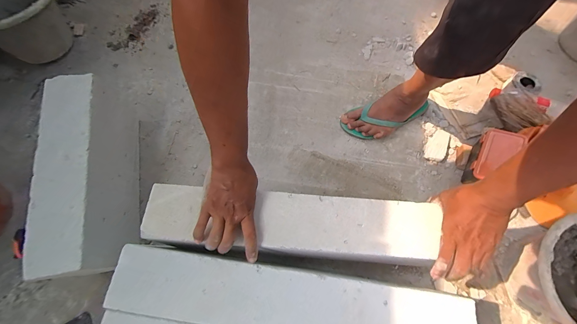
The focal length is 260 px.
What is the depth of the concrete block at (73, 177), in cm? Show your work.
Opposite edges: (81, 74), (80, 275)
True size ≈ 45.6 cm
Apparent size = √((81 - 80)² + (275 - 74)²) = 201 px
Distance = focal length · true size / apparent size = 260 · 45.6 / 201 = 59.0 cm
